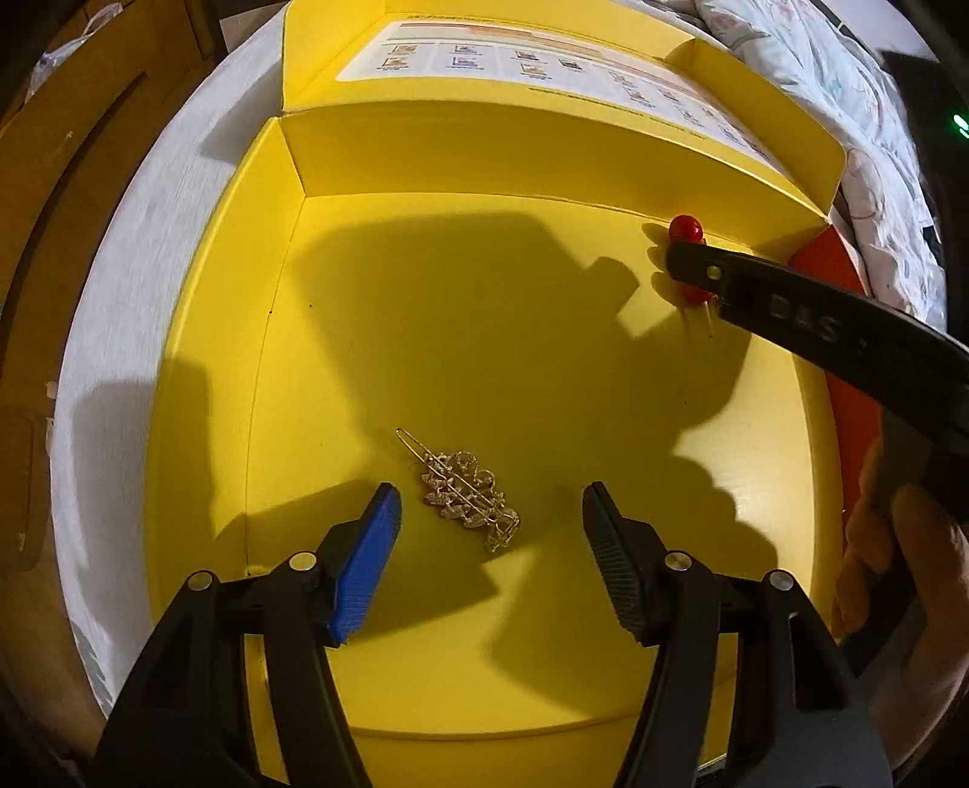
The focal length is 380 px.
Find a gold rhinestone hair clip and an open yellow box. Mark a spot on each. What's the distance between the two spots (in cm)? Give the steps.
Gold rhinestone hair clip: pixel (470, 493), depth ≈ 12.5 cm
Open yellow box: pixel (315, 316), depth ≈ 14.2 cm
Difference in the image plane ≈ 9.3 cm
Depth difference = 14.2 - 12.5 = 1.7 cm
Total distance = sqrt(difference in the image plane^2 + depth difference^2) = sqrt(9.3^2 + 1.7^2) = 9.5 cm
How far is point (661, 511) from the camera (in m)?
0.13
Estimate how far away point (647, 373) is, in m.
0.15
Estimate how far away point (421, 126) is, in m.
0.13
